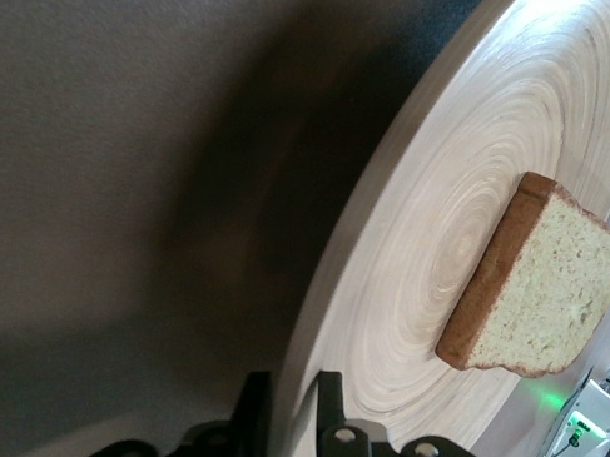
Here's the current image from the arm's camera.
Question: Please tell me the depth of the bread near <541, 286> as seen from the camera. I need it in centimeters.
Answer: Its depth is about 27.4 centimeters.

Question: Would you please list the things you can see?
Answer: Bread slice, round plate or board, black gripper, pale device with green light

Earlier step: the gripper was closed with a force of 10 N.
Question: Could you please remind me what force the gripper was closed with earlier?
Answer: The gripper was closed with a force of 10 N.

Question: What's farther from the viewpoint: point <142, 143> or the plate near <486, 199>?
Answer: The farther one is the plate near <486, 199>.

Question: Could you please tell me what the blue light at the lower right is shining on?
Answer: The light is green, not blue; it shines on a pale device and the surface beside it.

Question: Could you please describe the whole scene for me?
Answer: A slice of bread with a brown crust rests on a round, light-coloured surface with a swirling pattern, next to a dark grey area with a shadow across it. Black gripper fingers reach in at the bottom, with one on either side of the round piece's rim. In the lower right corner there is part of a pale device with a glowing green light.

